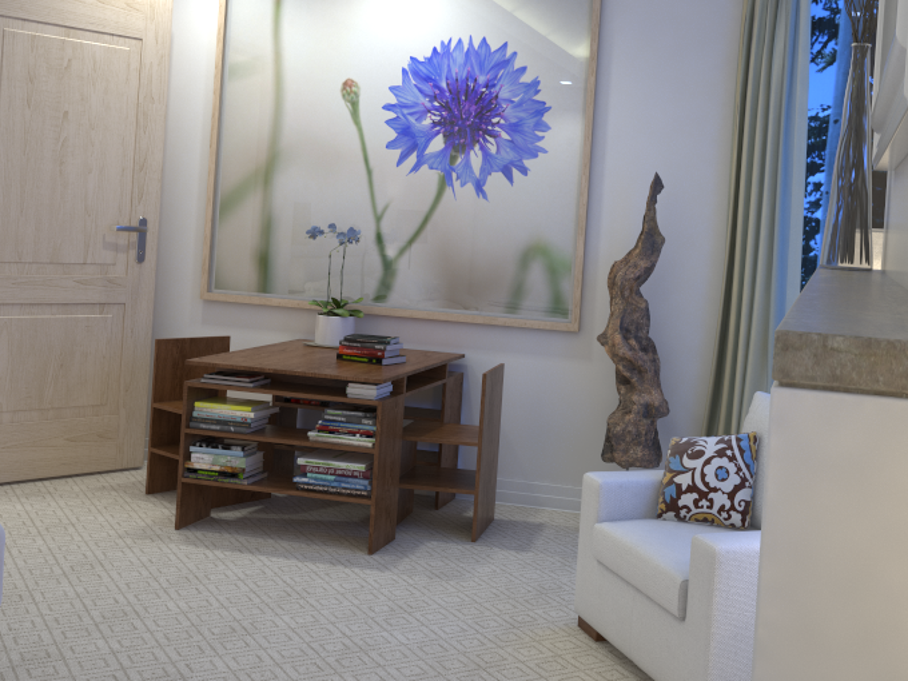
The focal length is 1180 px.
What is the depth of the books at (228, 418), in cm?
423.0
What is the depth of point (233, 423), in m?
4.215
